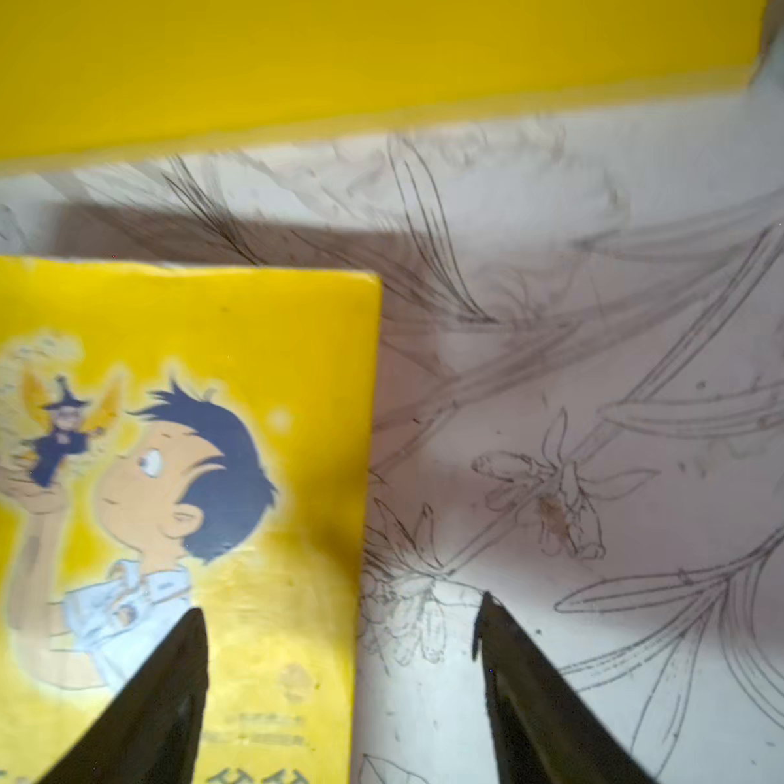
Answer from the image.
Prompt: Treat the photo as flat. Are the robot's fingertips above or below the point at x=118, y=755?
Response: In the photo, the robot's fingertips are above the point at x=118, y=755.

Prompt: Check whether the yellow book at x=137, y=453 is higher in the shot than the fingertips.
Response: Yes.

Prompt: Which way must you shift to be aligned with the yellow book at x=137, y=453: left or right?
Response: Easy: left.

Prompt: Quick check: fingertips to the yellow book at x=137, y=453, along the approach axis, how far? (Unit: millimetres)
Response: Close to 44 mm.

